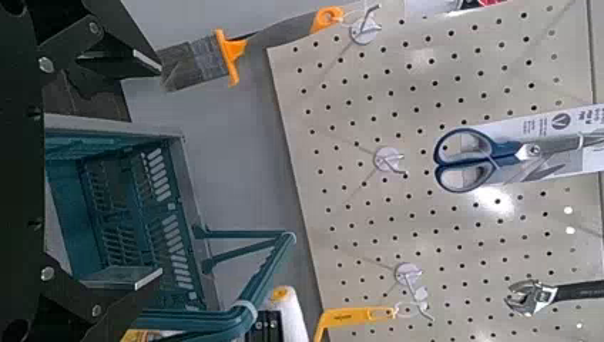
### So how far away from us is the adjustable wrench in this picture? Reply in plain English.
Close to 351 mm.

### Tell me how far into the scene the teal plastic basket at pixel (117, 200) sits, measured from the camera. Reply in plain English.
Its depth is about 395 mm.

